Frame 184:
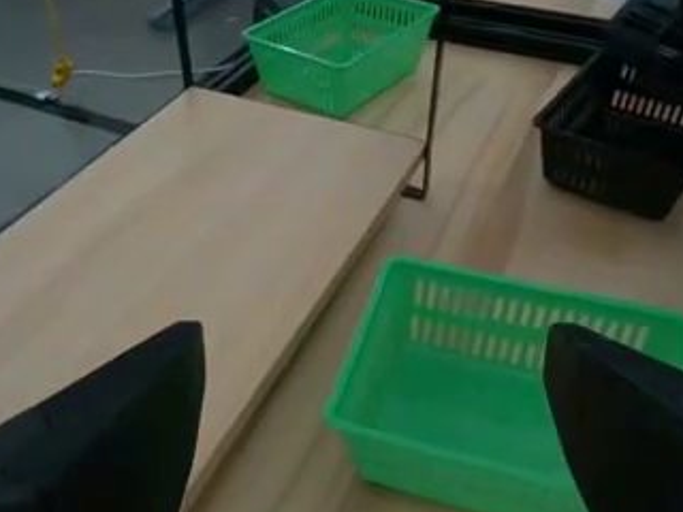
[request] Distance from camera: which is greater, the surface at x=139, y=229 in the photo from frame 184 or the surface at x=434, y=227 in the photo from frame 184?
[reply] surface at x=434, y=227 in the photo from frame 184
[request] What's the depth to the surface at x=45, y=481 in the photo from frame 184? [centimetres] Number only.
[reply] 5.9
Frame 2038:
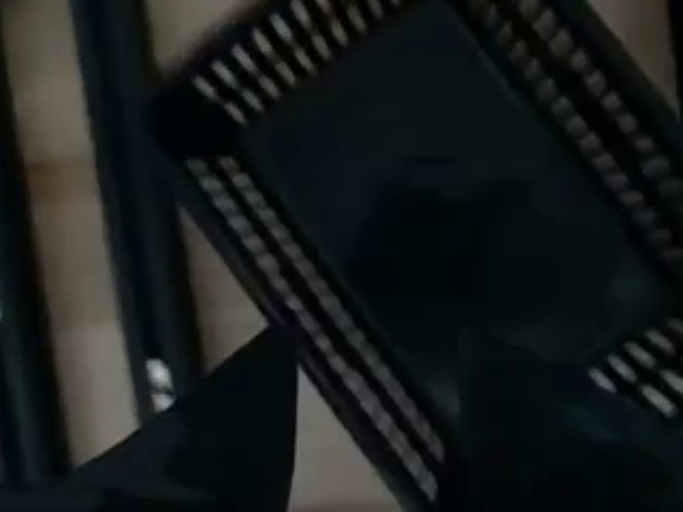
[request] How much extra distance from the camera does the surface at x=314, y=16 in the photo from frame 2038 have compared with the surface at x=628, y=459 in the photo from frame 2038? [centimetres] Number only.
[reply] 13.0
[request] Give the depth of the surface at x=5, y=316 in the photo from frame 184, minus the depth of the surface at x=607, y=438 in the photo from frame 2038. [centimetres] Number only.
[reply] 28.4
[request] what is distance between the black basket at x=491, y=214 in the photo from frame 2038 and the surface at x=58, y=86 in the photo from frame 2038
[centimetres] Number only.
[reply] 14.9
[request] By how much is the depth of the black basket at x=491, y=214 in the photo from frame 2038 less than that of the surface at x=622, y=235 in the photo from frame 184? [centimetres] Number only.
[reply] 24.7
